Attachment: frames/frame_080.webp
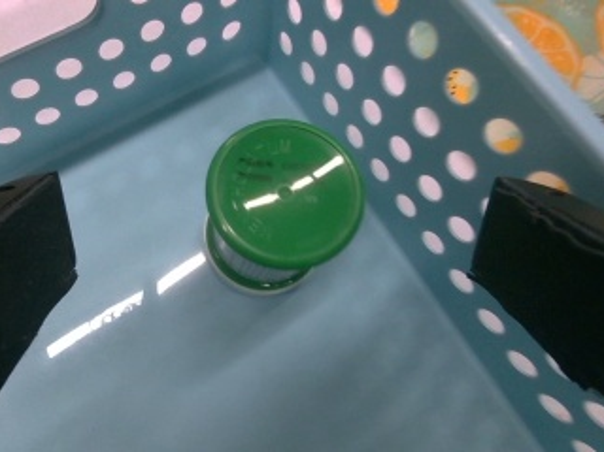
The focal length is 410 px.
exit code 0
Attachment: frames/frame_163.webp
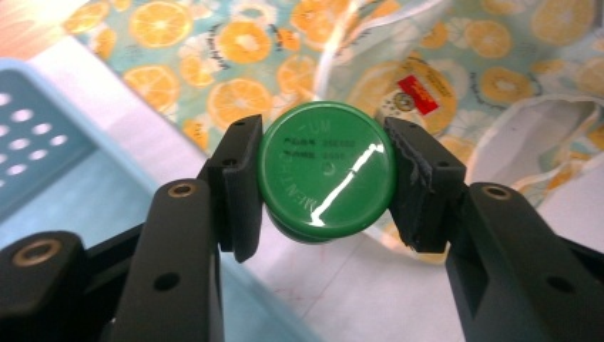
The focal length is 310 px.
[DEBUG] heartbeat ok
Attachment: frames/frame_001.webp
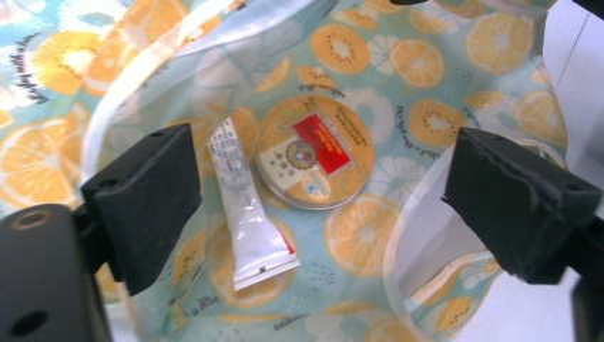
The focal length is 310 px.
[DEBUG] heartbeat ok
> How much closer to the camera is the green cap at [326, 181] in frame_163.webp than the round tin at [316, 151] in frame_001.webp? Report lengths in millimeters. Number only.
101
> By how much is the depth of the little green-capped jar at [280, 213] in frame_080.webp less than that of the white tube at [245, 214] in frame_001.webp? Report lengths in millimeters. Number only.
65
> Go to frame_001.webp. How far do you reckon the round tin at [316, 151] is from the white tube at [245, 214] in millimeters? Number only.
54
